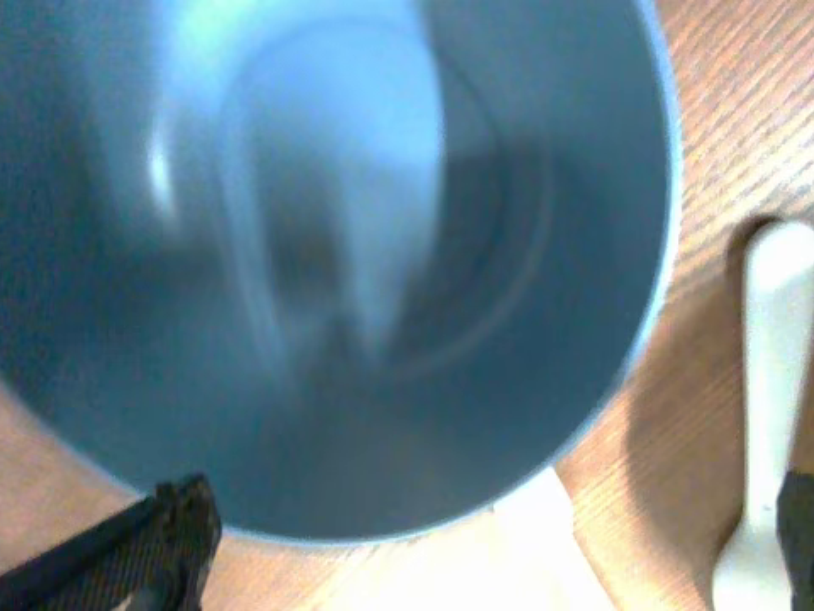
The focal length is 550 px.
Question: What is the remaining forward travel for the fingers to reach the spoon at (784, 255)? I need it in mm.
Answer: 79 mm

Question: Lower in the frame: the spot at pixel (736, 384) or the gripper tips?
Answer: The gripper tips

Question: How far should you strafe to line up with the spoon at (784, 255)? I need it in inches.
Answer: Right by 3.4 in

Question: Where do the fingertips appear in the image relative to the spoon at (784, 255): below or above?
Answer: Below

